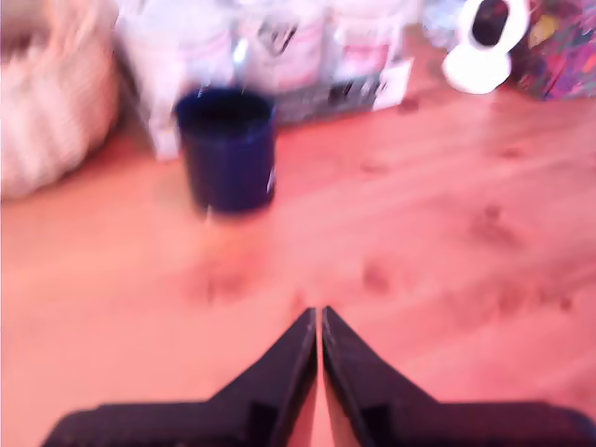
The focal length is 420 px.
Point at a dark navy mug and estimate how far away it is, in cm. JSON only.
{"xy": [220, 165], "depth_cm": 32.9}
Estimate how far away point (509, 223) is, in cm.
39.6
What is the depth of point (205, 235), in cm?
37.3
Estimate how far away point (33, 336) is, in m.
0.30
